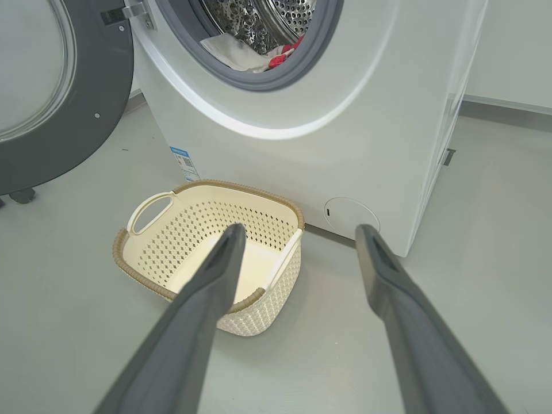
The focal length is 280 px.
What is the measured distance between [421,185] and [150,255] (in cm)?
41.7

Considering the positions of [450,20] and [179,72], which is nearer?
[450,20]

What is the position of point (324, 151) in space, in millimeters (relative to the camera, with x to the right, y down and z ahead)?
(75, -84, 439)

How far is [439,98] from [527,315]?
1.146ft

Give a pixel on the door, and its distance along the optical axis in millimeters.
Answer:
(65,155), 411 millimeters

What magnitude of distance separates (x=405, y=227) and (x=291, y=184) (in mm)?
208

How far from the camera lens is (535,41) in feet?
2.01

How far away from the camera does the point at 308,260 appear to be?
0.57m

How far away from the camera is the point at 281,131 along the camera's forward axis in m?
0.46

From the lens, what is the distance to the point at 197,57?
1.500ft

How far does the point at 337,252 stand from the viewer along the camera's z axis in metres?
0.57

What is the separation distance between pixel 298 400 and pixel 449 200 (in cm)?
52.6

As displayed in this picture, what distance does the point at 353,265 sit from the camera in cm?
53.4

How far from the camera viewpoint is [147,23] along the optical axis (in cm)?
46.5

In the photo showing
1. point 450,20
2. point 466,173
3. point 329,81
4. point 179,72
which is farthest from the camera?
point 466,173

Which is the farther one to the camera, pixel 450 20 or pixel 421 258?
pixel 421 258

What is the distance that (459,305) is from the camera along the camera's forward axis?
1.386 ft

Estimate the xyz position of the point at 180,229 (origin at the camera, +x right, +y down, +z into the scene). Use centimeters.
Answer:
(-16.7, 4.0, 50.5)

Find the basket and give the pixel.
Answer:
(241, 191)

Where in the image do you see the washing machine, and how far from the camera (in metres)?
(323,144), 0.433 metres
